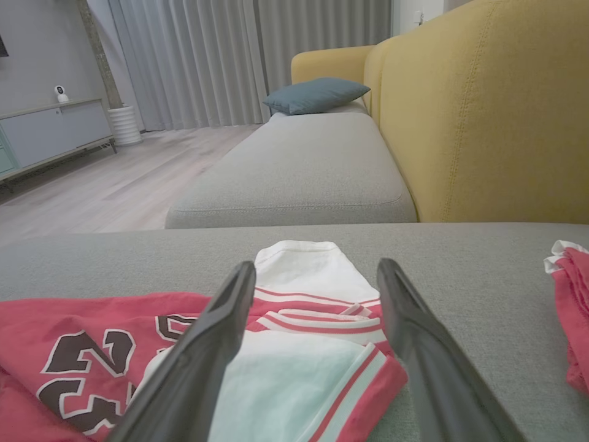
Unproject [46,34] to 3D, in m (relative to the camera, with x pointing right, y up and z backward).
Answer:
(-2.122, 1.593, -2.708)

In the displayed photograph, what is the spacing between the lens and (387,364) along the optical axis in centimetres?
18.5

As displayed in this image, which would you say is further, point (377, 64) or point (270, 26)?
point (270, 26)

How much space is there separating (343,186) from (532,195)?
1.111 feet

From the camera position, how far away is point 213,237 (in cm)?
45.1

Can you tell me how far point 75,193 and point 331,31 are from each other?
287.6 centimetres

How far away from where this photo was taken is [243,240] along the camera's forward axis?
427mm

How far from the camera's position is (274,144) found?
1.00 m

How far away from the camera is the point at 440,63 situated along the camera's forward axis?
527 mm

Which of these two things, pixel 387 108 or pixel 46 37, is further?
pixel 46 37

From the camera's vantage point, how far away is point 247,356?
176 mm

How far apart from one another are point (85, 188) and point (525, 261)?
7.952ft

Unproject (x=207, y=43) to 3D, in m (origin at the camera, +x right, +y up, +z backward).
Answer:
(-0.958, 1.959, -3.532)

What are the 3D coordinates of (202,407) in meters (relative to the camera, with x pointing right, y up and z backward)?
(-0.020, -0.040, -0.063)

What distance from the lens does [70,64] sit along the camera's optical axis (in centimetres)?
293.4

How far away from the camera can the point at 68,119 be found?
2502 millimetres

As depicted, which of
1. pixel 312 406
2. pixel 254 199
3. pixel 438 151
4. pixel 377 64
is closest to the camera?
pixel 312 406

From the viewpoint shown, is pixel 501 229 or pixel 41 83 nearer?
pixel 501 229

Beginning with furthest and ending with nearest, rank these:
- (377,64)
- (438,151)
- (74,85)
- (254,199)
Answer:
1. (74,85)
2. (377,64)
3. (254,199)
4. (438,151)

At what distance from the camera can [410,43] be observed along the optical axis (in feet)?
2.87

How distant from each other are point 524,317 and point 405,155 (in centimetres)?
58.3

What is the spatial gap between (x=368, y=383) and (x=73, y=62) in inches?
150.66

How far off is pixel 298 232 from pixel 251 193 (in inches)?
10.17
